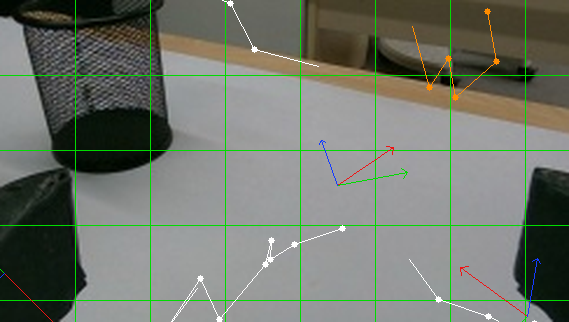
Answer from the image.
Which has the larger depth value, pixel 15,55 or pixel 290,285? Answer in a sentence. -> Of pixel 15,55 and pixel 290,285, the camera is farther from pixel 15,55.
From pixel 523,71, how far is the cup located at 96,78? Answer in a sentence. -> Between pixel 523,71 and the cup located at 96,78, the distance is 2054mm.
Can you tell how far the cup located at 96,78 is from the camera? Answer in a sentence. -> By my estimate, the cup located at 96,78 is 287mm from the camera.
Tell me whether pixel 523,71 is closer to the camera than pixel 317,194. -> No.
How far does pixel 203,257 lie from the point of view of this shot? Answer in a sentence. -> Relative to the camera, pixel 203,257 sits at a depth of 252mm.
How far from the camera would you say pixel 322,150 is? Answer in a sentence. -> Seen from the camera, pixel 322,150 lies at a depth of 346mm.
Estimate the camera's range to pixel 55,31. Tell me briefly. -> Looking through the camera, pixel 55,31 is about 271mm away.
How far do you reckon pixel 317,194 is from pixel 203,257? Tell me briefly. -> The distance from pixel 317,194 to pixel 203,257 is 83mm.
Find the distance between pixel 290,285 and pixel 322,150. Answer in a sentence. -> A straight line from pixel 290,285 to pixel 322,150 would be 129mm long.
